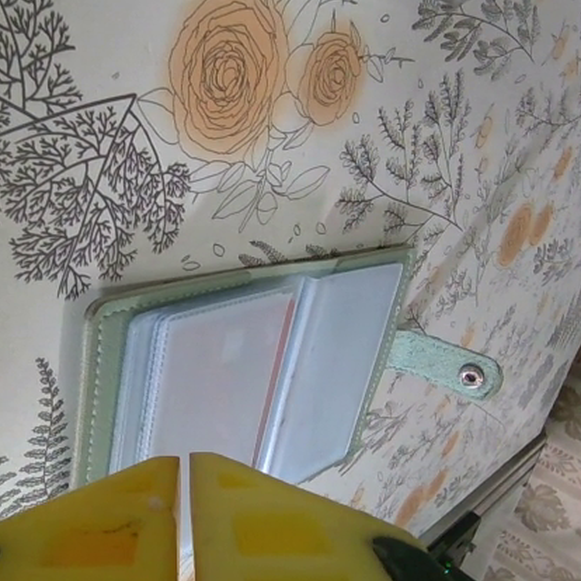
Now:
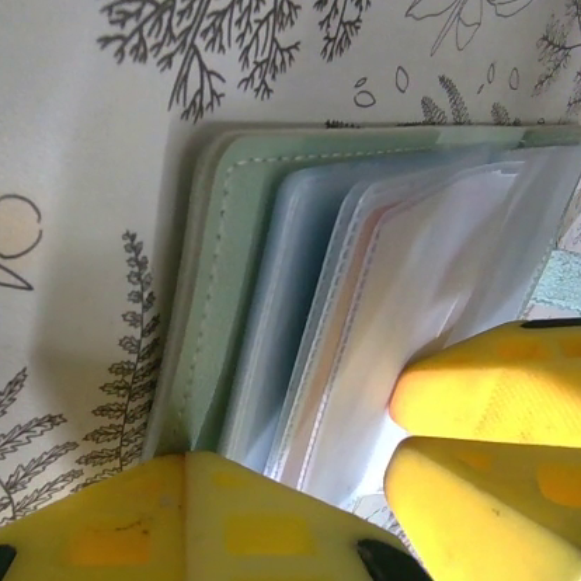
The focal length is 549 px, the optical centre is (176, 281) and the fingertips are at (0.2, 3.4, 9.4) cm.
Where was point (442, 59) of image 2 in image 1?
[250, 232]
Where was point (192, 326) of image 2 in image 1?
[89, 403]
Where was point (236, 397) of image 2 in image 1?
[118, 445]
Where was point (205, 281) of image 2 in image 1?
[93, 377]
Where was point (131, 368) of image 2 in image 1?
[47, 429]
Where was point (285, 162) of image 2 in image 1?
[136, 309]
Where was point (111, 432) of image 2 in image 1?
[37, 467]
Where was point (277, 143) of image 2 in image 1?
[129, 301]
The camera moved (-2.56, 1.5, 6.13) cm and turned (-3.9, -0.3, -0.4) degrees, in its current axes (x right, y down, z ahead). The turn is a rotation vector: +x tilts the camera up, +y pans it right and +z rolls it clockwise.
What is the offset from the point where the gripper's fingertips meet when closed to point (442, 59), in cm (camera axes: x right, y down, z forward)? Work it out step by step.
Match in image 1: (250, 232)
Lens distortion: small
With the camera's turn undone = (250, 232) rotated by (3.9, 0.3, 0.4) degrees = (254, 195)
Shift in x = 254 - 442 = -188 px
Pixels from centre = 254 - 176 = 78 px
Depth = (focal length · move right - pixels from centre · move ahead) / shift = (549 · (-2.56) - 78 · 6.13) / (-188) = (-1405.44 - 478.14) / (-188) = -1883.58 / (-188) = 10.0 cm
Right of the camera = (x - centre x) · depth / focal length = (442 - 176) · 10.0 / 549 = 4.8 cm
Down from the camera = (y - centre y) · depth / focal length = (59 - 281) · 10.0 / 549 = -4.0 cm
Offset = (right, down, depth) - fingertips = (4.8, -4.0, 10.0) - (0.2, 3.4, 9.4) = (4.6, -7.4, 0.6) cm
Between the fingers? no
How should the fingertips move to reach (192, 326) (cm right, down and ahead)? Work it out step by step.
Match in image 1: (89, 403)
Lens distortion: small
With the camera's turn undone = (89, 403) rotated by (3.9, 0.3, 0.4) degrees = (92, 364)
Shift in x = 92 - 192 = -100 px
Pixels from centre = 92 - 176 = -84 px
Depth = (focal length · move right - pixels from centre · move ahead) / shift = (549 · (-2.56) - (-84) · 6.13) / (-100) = (-1405.44 - (-514.92)) / (-100) = -890.52 / (-100) = 8.9 cm
Right of the camera = (x - centre x) · depth / focal length = (192 - 176) · 8.9 / 549 = 0.3 cm
Down from the camera = (y - centre y) · depth / focal length = (326 - 281) · 8.9 / 549 = 0.7 cm
Offset = (right, down, depth) - fingertips = (0.3, 0.7, 8.9) - (0.2, 3.4, 9.4) = (0.1, -2.7, -0.5) cm
Between the fingers? no
